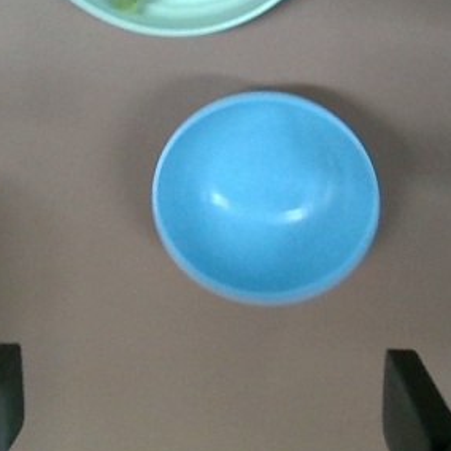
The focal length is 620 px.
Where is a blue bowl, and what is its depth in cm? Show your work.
Location: (264, 181)
Opposite edges: (153, 198), (378, 198)
Apparent size = 378 − 153 = 225 px
Real size ≈ 13.7 cm
Distance = focal length × real size ÷ apparent size = 620 × 13.7 ÷ 225 = 37.8 cm
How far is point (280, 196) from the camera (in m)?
0.412
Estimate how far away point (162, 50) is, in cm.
39.7
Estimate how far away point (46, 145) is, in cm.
42.7
